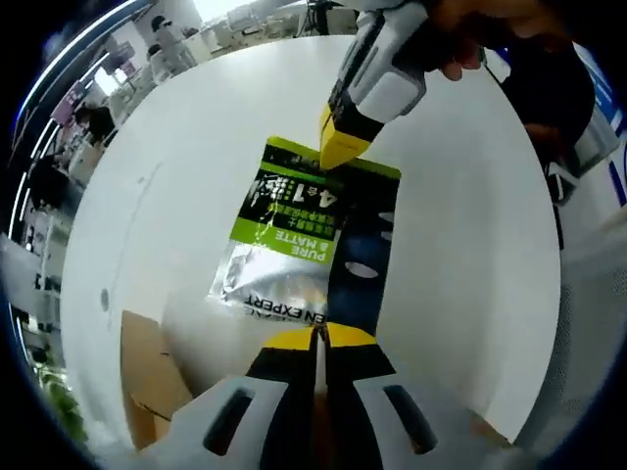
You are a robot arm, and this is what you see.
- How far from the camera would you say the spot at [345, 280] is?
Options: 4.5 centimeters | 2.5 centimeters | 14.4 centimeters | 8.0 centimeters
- 14.4 centimeters
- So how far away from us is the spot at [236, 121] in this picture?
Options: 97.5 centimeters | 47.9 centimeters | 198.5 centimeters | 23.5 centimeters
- 23.5 centimeters
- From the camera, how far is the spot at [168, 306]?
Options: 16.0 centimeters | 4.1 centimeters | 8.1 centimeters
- 16.0 centimeters
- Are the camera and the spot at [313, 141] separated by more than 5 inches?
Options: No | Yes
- Yes
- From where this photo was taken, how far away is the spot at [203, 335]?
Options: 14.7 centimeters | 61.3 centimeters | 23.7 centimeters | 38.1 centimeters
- 14.7 centimeters
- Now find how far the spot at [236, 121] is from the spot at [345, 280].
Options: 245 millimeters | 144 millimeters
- 245 millimeters
